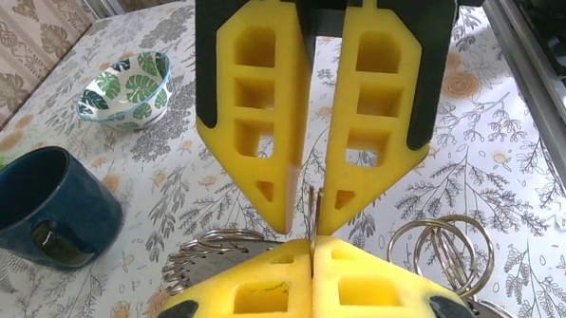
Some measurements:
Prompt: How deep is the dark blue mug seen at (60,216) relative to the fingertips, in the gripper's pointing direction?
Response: 164 millimetres.

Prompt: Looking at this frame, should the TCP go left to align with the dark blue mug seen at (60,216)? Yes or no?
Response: Yes.

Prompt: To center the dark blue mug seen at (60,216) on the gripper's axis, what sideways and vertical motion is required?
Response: Left by 203 millimetres and down by 128 millimetres.

